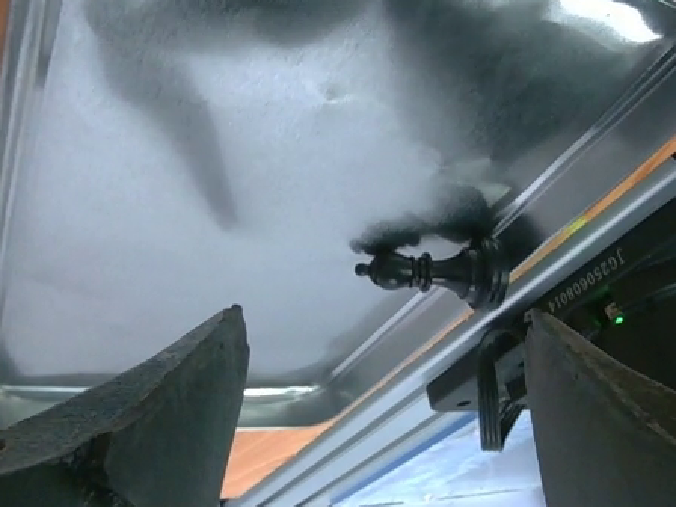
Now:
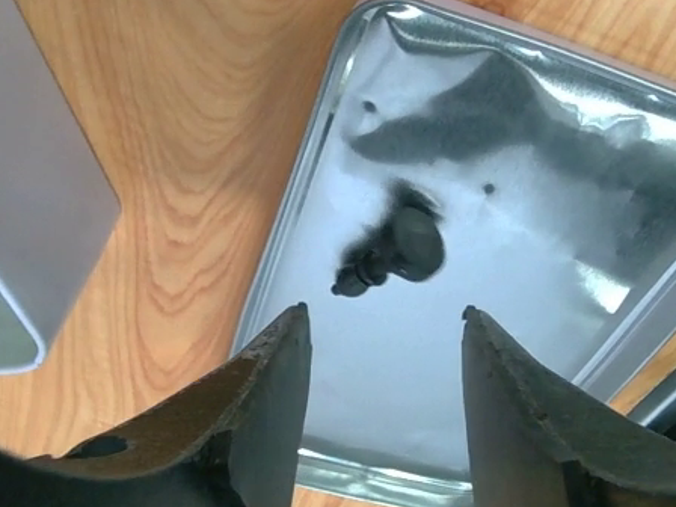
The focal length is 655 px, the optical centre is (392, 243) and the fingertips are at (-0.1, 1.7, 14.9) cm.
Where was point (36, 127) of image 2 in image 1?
out of view
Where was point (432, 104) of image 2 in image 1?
out of view
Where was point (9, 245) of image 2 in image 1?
out of view
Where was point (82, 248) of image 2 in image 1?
out of view
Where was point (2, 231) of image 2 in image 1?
out of view
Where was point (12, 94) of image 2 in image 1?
out of view
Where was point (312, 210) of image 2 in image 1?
[53, 126]
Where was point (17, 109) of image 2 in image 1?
out of view
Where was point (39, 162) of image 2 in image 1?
out of view
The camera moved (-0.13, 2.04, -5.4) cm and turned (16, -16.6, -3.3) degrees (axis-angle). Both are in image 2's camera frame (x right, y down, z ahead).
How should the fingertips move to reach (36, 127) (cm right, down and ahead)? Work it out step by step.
Same point in image 1: out of view, so can't triangulate
Depth by eye ~ 14.7 cm
Right of the camera = (x - centre x) * depth / focal length = (36 - 392) * 14.7 / 655 = -8.0 cm
Down from the camera = (y - centre y) * depth / focal length = (127 - 243) * 14.7 / 655 = -2.6 cm
From the fingertips = (right, down, depth) - fingertips = (-8.0, -2.6, 14.7) - (-0.1, 1.7, 14.9) = (-7.9, -4.3, -0.2) cm
Would the fingertips close on that exact spot? no
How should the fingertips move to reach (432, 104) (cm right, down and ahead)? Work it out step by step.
Same point in image 1: out of view, so can't triangulate
Depth by eye ~ 15.8 cm
Right of the camera = (x - centre x) * depth / focal length = (432 - 392) * 15.8 / 655 = 1.0 cm
Down from the camera = (y - centre y) * depth / focal length = (104 - 243) * 15.8 / 655 = -3.4 cm
From the fingertips = (right, down, depth) - fingertips = (1.0, -3.4, 15.8) - (-0.1, 1.7, 14.9) = (1.1, -5.1, 0.9) cm
Would the fingertips close on that exact spot? no
